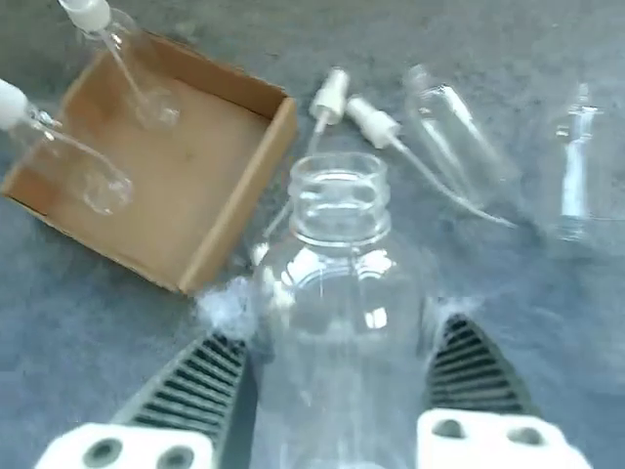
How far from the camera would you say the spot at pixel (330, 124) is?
330 millimetres
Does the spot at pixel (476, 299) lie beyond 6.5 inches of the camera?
yep
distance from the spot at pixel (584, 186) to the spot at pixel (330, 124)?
181 millimetres
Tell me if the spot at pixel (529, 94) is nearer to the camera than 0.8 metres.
yep
